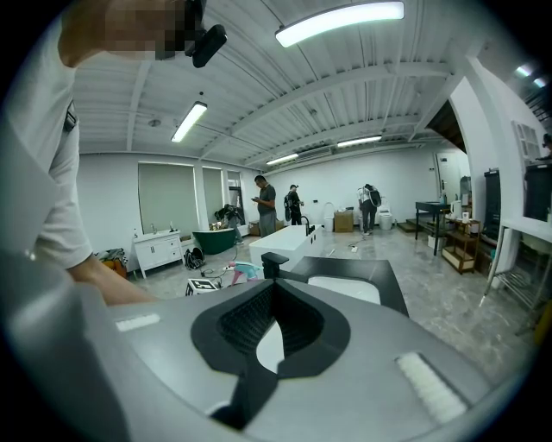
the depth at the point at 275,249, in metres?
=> Approx. 1.579 m.
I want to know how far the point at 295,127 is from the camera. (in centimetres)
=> Approx. 283.4 cm.
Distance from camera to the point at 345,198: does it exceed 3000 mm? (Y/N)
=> Y.
